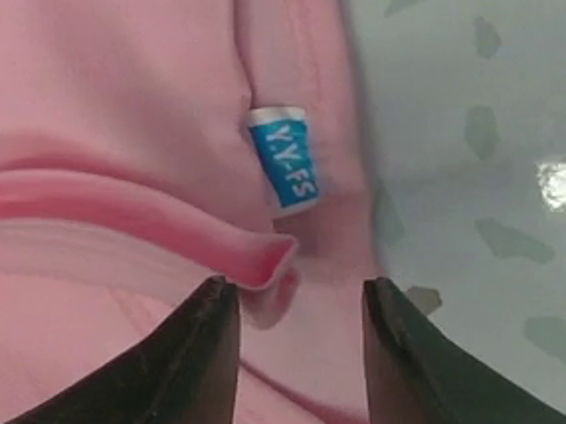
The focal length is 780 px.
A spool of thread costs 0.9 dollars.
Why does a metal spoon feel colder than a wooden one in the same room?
Metal conducts heat away from your hand faster than wood does.
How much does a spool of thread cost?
0.9 dollars
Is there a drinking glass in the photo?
No, there isn't.
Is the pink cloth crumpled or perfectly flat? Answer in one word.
Crumpled
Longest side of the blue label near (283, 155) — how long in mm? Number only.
23
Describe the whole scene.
Pink fabric with folds and seams covers the left and middle of the view, with a small blue and white tag attached to it. Two dark gripper fingers reach in from the bottom edge. On the right is a pale surface with scattered greyish patches and a bright reflection.
